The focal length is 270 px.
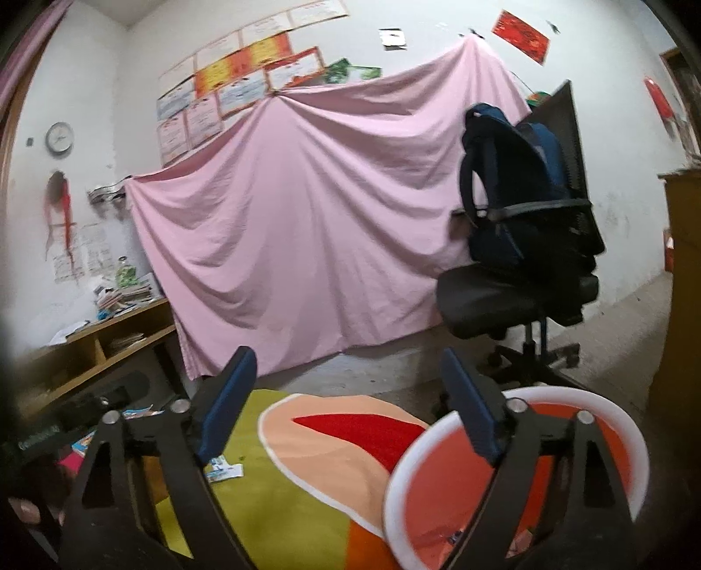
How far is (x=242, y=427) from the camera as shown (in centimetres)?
30.7

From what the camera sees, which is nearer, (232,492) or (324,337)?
(232,492)

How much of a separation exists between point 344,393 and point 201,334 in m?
0.72

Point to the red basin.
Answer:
(631,443)

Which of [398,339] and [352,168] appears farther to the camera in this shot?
[398,339]

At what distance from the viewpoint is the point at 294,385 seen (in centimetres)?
119.2

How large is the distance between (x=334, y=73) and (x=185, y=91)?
0.83 metres

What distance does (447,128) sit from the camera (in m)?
0.89

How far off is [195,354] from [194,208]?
0.67 m

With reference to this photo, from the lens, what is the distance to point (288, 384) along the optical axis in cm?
119.4

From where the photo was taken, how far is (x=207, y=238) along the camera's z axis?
41.35 inches

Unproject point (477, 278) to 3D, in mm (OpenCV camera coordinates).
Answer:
(384, -2, 718)

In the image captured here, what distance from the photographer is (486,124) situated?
1.548 ft

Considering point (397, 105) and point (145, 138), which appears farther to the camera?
point (145, 138)

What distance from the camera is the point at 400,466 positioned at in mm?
234

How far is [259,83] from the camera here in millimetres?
960

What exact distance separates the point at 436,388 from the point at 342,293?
591 millimetres

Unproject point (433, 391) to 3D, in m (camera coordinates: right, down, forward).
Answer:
(0.382, 0.490, 1.057)
